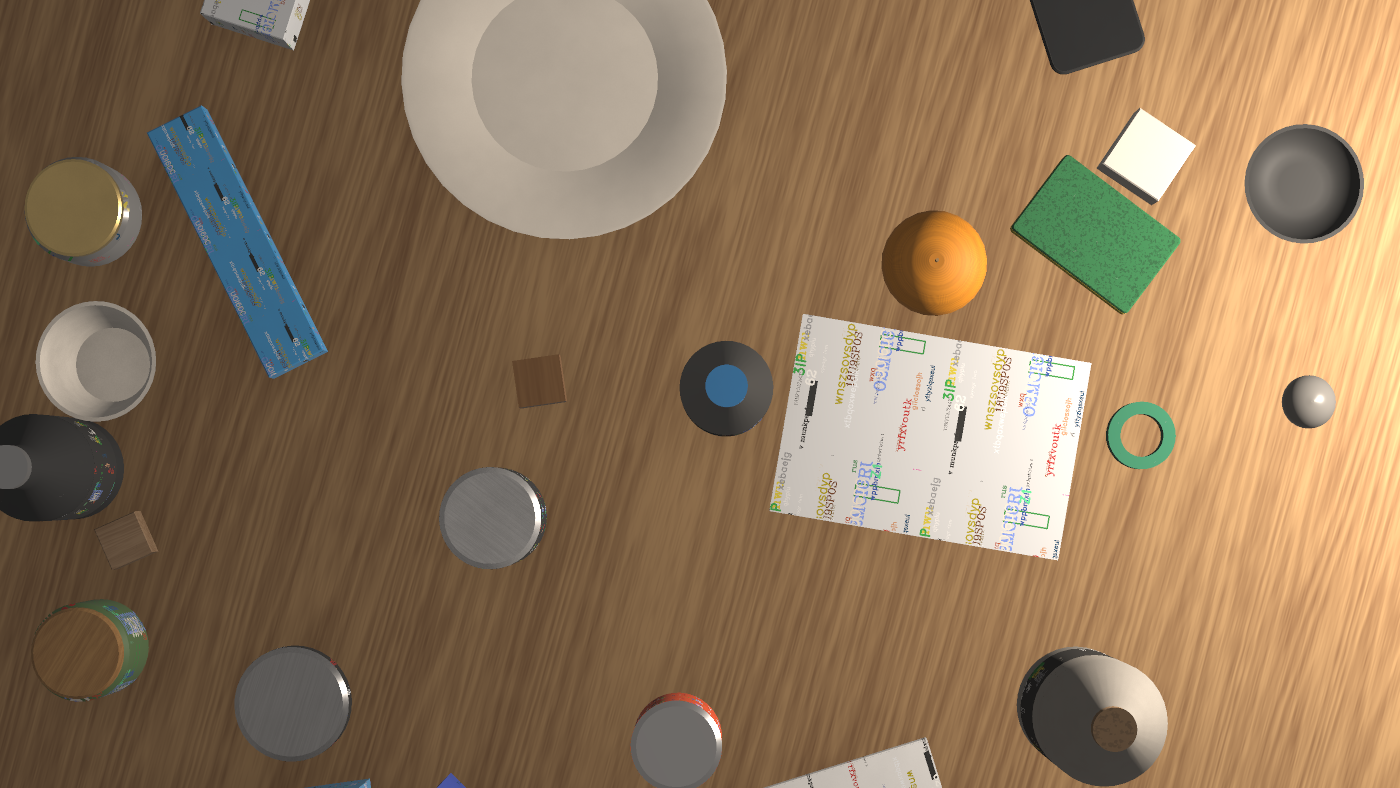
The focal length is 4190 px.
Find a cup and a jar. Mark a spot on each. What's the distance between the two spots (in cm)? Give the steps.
Cup: at (95, 361), depth ≈ 314.0 cm
Jar: at (89, 649), depth ≈ 301.0 cm
Offset in the image plane ≈ 20.8 cm
Depth offset = 314.0 - 301.0 = 13.0 cm
Straight-line distance = sqrt(offset in the image plane^2 + depth offset^2) = sqrt(20.8^2 + 13.0^2) = 24.5 cm
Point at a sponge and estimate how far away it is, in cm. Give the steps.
Location: (1095, 234)
Edges: (1037, 191), (1153, 278)
Size in pixels = sqrt((1153 - 1037)^2 + (278 - 191)^2) = 145 px
Actual size ≈ 10.8 cm
Depth = focal length * actual size / size in pixels = 4190 * 10.8 / 145 = 312.1 cm
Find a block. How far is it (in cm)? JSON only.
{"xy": [539, 381], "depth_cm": 310.7}
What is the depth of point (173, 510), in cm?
314.1
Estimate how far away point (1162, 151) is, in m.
3.094
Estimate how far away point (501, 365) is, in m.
3.143
